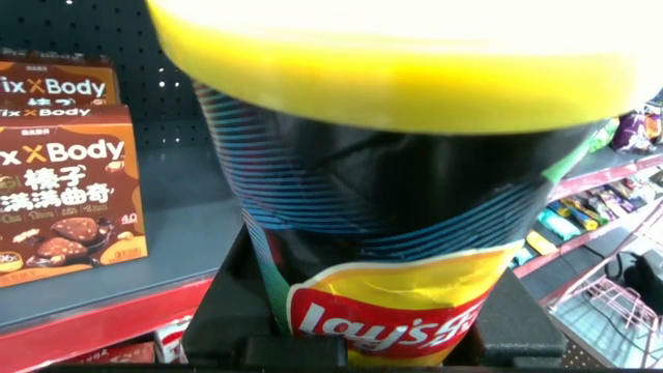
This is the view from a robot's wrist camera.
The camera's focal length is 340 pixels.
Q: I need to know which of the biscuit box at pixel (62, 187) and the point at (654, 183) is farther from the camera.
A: the point at (654, 183)
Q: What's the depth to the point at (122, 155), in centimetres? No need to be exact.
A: 30 cm
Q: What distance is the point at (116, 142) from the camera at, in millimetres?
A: 295 mm
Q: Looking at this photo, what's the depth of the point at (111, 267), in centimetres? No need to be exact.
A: 36 cm
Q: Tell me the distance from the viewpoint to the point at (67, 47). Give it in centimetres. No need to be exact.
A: 45 cm
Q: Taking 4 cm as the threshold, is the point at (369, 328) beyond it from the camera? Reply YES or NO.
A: YES
